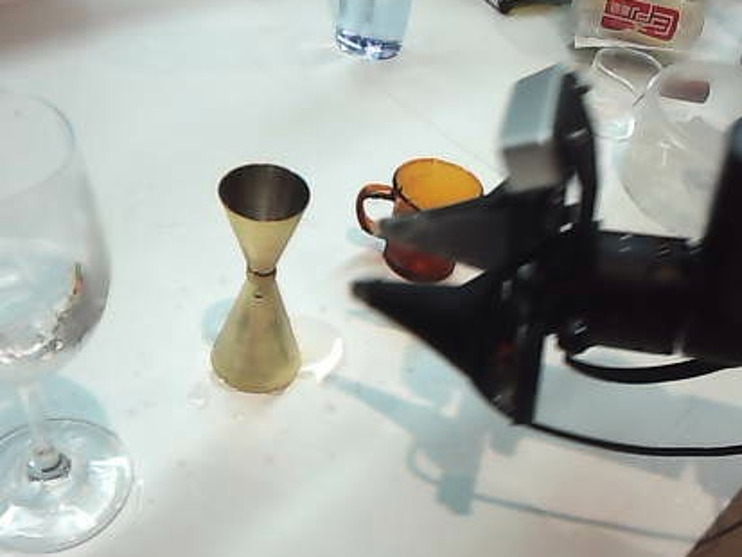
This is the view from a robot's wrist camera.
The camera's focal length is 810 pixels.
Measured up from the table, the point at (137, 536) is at 0.0 centimetres.
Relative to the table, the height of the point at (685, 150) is 4.4 centimetres.
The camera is 37.0 centimetres above the table.
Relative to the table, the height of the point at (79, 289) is 14.8 centimetres.
